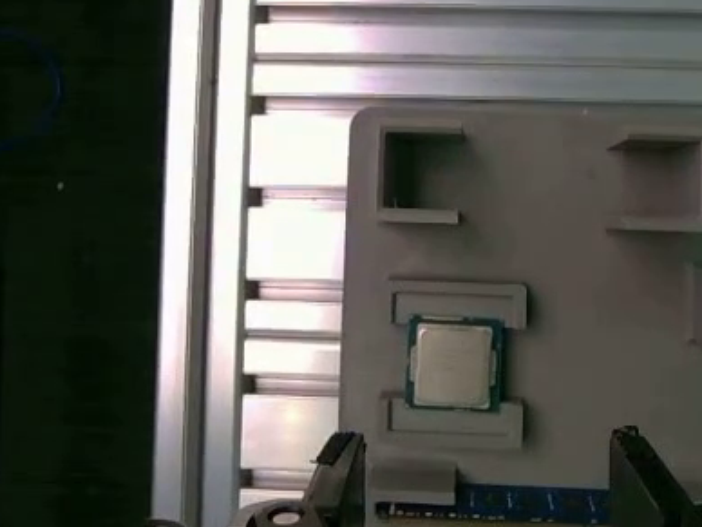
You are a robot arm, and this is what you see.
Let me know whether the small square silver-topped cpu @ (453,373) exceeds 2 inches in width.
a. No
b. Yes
a

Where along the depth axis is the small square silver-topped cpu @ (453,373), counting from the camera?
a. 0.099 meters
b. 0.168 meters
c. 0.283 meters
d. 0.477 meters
c

